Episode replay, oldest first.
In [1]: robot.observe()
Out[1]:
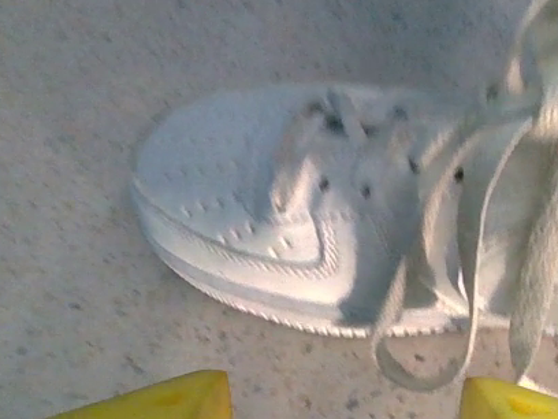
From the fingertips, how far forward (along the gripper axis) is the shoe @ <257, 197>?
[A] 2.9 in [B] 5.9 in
A
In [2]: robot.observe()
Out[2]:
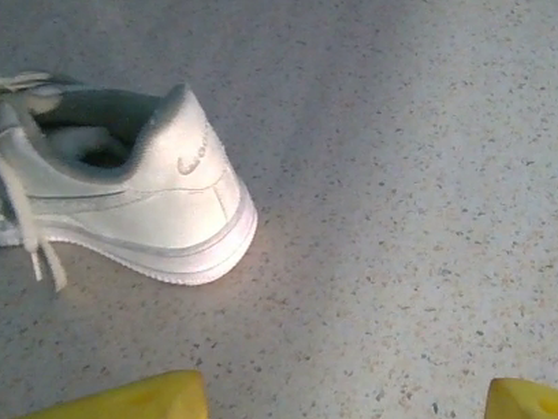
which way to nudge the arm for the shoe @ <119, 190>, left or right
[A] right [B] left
B
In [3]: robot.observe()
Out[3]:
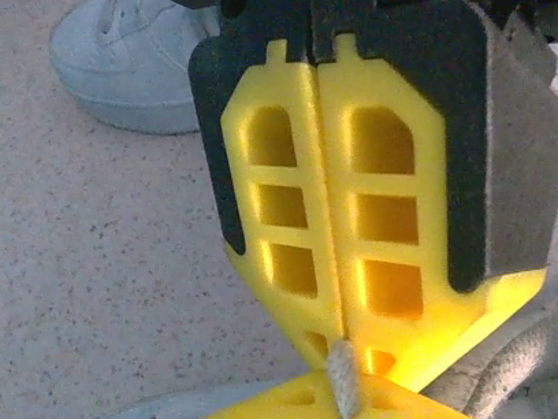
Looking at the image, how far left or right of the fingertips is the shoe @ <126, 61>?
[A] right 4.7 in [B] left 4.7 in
B
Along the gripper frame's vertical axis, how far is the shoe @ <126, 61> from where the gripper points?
Up 0.6 in
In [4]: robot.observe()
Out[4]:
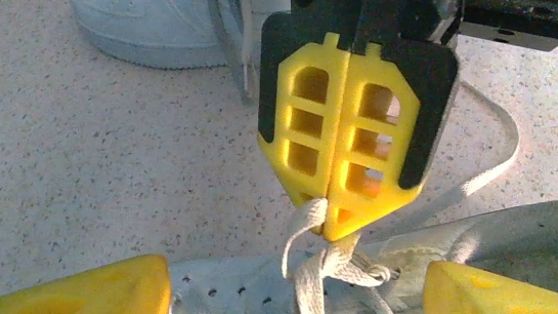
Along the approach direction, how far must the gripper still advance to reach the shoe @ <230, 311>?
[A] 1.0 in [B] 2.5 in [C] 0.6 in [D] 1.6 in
D
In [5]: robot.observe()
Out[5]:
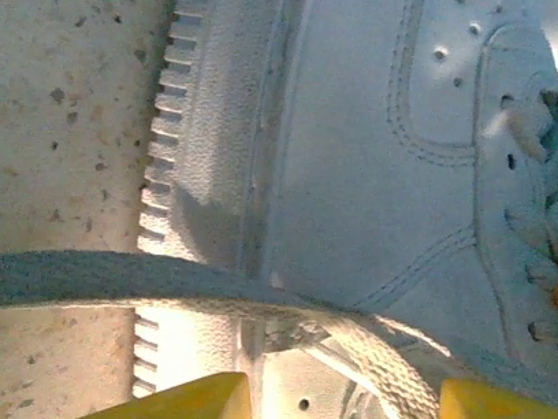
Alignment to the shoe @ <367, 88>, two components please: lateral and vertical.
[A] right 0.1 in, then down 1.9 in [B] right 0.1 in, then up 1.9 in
B
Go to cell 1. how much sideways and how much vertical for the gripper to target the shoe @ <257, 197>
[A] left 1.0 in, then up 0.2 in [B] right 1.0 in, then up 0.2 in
A
